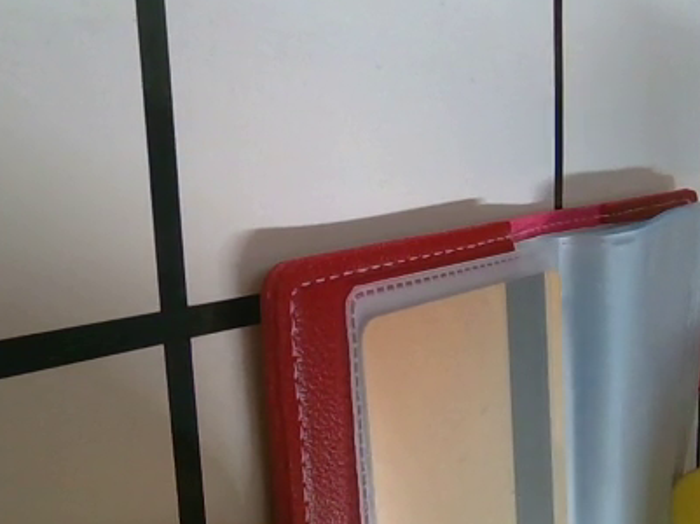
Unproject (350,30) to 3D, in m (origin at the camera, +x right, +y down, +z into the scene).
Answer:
(0.000, -0.034, 0.104)

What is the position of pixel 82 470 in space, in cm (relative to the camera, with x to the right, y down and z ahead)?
(-3.0, 2.3, 7.3)

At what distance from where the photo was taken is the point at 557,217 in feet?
0.470

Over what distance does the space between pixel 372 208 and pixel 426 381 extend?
0.092ft

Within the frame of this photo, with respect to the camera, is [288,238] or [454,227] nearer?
[288,238]

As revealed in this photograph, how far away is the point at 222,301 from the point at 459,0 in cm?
7.2

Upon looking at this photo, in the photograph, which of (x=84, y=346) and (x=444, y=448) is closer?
(x=84, y=346)

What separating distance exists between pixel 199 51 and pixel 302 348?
0.128ft

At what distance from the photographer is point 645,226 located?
6.01 inches

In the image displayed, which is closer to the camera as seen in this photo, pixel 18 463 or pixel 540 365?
pixel 18 463

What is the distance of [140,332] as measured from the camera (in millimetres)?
79

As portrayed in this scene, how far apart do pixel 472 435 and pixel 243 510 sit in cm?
4.3

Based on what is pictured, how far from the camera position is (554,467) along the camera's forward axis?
14.1cm

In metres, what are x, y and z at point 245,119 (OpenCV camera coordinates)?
(-0.014, -0.018, 0.090)

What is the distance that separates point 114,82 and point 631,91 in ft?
0.471

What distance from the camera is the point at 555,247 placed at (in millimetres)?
137

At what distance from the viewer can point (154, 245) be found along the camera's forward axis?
0.080 m

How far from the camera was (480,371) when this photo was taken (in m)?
0.118

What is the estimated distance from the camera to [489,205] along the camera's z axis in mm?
134

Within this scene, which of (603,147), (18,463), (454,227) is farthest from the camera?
(603,147)

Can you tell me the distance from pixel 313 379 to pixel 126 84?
1.70 inches

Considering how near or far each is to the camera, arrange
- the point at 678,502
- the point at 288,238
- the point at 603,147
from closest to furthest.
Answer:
the point at 288,238 < the point at 603,147 < the point at 678,502

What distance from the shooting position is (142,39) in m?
0.078
